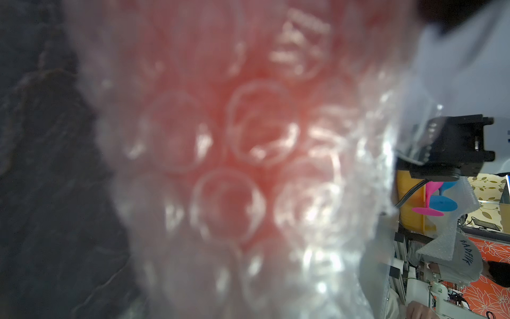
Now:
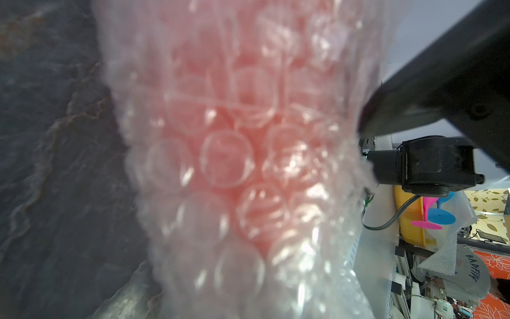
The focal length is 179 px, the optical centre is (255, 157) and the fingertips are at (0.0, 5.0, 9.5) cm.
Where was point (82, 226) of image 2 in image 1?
[66, 203]
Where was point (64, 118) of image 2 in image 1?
[36, 73]
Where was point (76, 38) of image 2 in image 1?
out of view
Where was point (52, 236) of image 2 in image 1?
[30, 215]
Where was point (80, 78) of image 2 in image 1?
[53, 23]
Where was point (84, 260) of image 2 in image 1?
[70, 243]
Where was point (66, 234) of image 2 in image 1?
[46, 212]
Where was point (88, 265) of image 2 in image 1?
[76, 248]
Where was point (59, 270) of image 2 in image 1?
[40, 254]
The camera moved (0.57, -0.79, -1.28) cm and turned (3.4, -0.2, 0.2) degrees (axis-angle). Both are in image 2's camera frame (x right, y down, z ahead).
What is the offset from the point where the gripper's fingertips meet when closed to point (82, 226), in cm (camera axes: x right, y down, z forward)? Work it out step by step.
In image 1: (66, 203)
Lens distortion: small
Corrected for the turn = (66, 203) rotated by (-3.4, 0.2, -0.2) degrees = (64, 215)
Disparity in x = 64 - 82 = -18 px
Pixels from centre = 64 - 255 = -191 px
Depth = (focal length * move right - pixels from centre * move ahead) / disparity = (179 * 0.57 - (-191) * (-1.28)) / (-18) = (102.03 - 244.48) / (-18) = -142.45 / (-18) = 7.9 cm
Right of the camera ~ -7.7 cm
Down from the camera ~ 2.9 cm
From the fingertips = (right, down, depth) - fingertips = (-7.7, 2.9, 7.9) - (0.0, 5.0, 9.5) = (-7.7, -2.1, -1.6) cm
Between the fingers? no
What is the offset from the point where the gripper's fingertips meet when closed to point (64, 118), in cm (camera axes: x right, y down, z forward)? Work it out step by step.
In image 1: (36, 73)
Lens distortion: small
Corrected for the turn = (36, 73) rotated by (-3.4, 0.2, -0.2) degrees = (43, 87)
Disparity in y = 87 - 118 = -31 px
Pixels from centre = 87 - 157 = -70 px
Depth = (focal length * move down - pixels from centre * move ahead) / disparity = (179 * (-0.79) - (-70) * (-1.28)) / (-31) = (-141.41 - 89.6) / (-31) = -231.01 / (-31) = 7.5 cm
Right of the camera = (x - centre x) * depth / focal length = (64 - 255) * 7.5 / 179 = -8.0 cm
Down from the camera = (y - centre y) * depth / focal length = (118 - 157) * 7.5 / 179 = -1.6 cm
From the fingertips = (right, down, depth) - fingertips = (-8.0, -1.6, 7.5) - (0.0, 5.0, 9.5) = (-8.0, -6.6, -2.0) cm
Between the fingers? no
